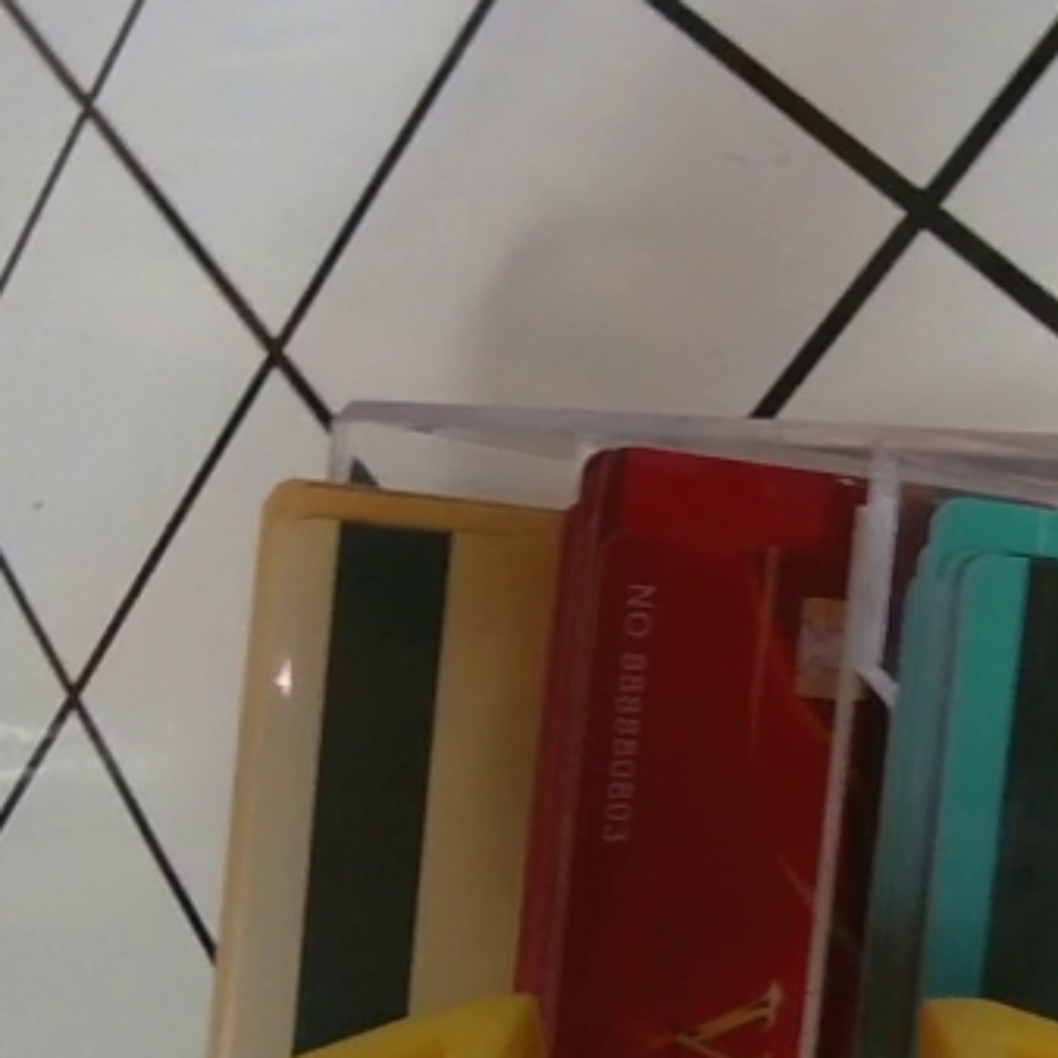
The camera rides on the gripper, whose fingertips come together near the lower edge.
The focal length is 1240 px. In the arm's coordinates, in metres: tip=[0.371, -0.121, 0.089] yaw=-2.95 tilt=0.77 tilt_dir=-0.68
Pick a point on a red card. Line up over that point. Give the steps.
Red card: pixel (671, 924)
Where the gripper would land: (900, 983)
Error right in the image ≈ -0.023 m
Error up in the image ≈ 0.004 m
Image right, in the arm's axes = (cos(yaw), sin(yaw)) = (cos(-2.95), sin(-2.95)) = (-0.982, -0.190)
Image up, in the arm's axes = (-sin(yaw), cos(yaw)) = (0.190, -0.982)
Move = error right × image right + error up × image up = -0.023 × (-0.982, -0.190) + 0.004 × (0.190, -0.982) = (0.023, 0.000) m
Target = tip + move = (0.371, -0.121) + (0.023, 0.000) = (0.394, -0.121) m
Length of the move = √(0.023² + 0.000²) = 0.023 m
Already lined up (within 0.02 m)? 0.023 ≥ 0.02, so no
